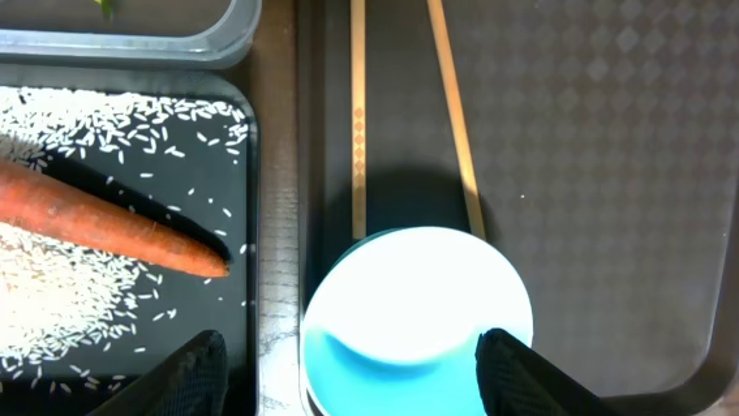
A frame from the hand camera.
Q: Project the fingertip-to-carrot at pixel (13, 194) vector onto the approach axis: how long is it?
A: 10.2 centimeters.
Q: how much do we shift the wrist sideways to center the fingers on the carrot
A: Left 15.5 centimeters.
